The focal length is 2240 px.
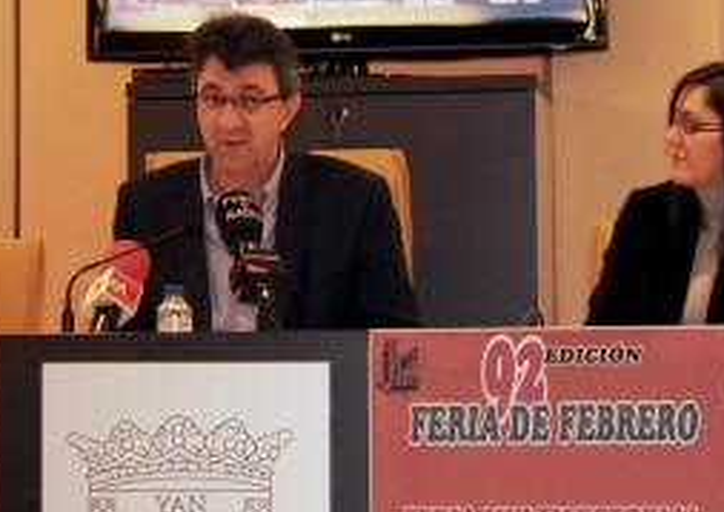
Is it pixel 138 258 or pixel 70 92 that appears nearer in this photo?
pixel 138 258

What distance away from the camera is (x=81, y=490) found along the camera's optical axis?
239cm

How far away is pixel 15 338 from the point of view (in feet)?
7.97

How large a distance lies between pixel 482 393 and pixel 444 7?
332 cm

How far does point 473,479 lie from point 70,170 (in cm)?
448

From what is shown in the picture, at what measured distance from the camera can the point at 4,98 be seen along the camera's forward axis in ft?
22.3

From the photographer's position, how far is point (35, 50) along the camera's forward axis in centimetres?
672

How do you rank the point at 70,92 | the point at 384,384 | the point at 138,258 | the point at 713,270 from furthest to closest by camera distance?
the point at 70,92 > the point at 713,270 > the point at 138,258 > the point at 384,384

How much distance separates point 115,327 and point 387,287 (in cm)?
87

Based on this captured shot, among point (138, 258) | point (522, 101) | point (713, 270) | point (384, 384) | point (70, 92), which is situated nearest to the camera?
point (384, 384)

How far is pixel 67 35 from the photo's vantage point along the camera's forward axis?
6.68m

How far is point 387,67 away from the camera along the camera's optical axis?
6.09 m

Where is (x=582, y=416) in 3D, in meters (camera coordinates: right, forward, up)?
(0.23, 2.34, -0.17)

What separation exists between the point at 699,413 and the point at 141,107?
329 cm

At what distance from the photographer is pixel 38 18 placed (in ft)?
22.0

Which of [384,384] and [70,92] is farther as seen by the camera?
[70,92]

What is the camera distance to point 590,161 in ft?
19.7

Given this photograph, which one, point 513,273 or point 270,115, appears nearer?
point 270,115

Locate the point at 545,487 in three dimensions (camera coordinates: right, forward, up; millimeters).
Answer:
(189, 2338, -240)

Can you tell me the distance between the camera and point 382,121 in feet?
17.7

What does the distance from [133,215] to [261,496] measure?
4.67ft

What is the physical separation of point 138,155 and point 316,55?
1.77ft

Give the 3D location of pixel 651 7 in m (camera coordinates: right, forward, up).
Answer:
(0.76, 5.90, 0.65)
